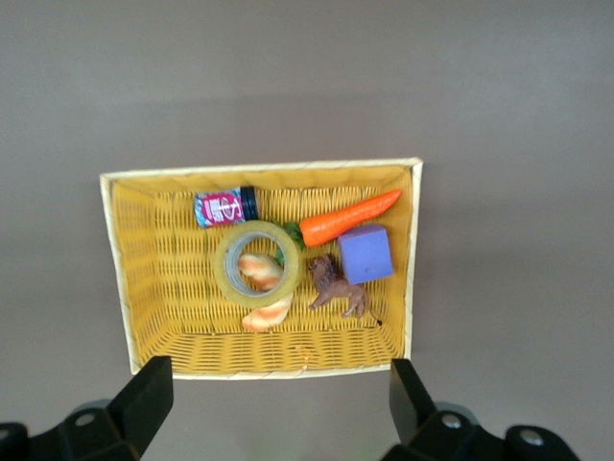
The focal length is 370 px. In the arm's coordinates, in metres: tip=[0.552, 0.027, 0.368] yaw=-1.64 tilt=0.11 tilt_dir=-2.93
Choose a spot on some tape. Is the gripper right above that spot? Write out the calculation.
Tape: at (224, 266)
Where the gripper would land: (290, 216)
Gap right in the picture ≈ -0.086 m
Gap up in the picture ≈ -0.054 m
Picture right, in the arm's axes = (cos(yaw), sin(yaw)) = (cos(-1.64), sin(-1.64)) = (-0.069, -0.998)
Picture up, in the arm's axes = (-sin(yaw), cos(yaw)) = (0.998, -0.069)
Move = gap right × picture right + gap up × picture up = -0.086 × (-0.069, -0.998) + (-0.054) × (0.998, -0.069) = (-0.048, 0.090) m
Goal = tip + move = (0.552, 0.027) + (-0.048, 0.090) = (0.504, 0.117) m
Length of the move = √((-0.048)² + 0.090²) = 0.102 m
Lined up (within 0.02 m)? 0.102 ≥ 0.02, so no
